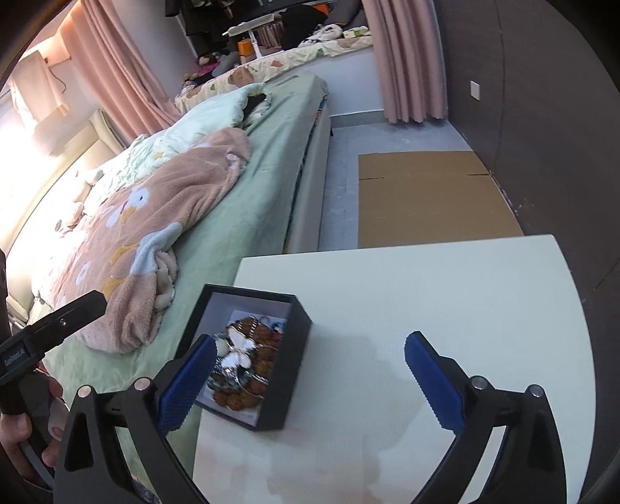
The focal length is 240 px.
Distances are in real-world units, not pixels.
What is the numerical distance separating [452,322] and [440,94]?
1.549m

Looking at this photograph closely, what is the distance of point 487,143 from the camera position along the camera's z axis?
80.7 cm

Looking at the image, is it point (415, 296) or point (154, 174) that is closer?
point (415, 296)

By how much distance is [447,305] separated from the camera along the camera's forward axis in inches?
8.20

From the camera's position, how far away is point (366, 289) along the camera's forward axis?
0.247 metres

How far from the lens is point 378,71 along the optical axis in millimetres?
1018

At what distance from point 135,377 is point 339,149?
55.89 inches

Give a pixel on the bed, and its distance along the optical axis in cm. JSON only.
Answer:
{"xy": [248, 217], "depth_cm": 39.9}

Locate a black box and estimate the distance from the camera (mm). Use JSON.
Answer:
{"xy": [289, 349], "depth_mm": 188}

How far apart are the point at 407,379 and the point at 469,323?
0.271 ft

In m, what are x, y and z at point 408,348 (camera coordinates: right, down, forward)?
(0.047, 0.040, 0.103)

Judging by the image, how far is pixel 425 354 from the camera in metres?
0.085

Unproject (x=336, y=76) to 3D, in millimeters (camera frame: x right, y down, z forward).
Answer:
(170, -1216, 1175)

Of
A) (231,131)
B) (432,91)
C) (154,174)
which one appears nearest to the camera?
(154,174)

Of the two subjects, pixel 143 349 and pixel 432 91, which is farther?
pixel 432 91

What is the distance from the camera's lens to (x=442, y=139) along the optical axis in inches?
44.19

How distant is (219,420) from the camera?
0.655 feet

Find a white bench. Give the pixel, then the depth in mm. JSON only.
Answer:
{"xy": [446, 310], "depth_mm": 206}

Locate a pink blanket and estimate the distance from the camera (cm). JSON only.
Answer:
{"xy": [155, 217], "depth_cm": 36.3}

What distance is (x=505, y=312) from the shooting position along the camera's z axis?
7.04 inches

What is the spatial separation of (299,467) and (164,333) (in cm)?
25.7
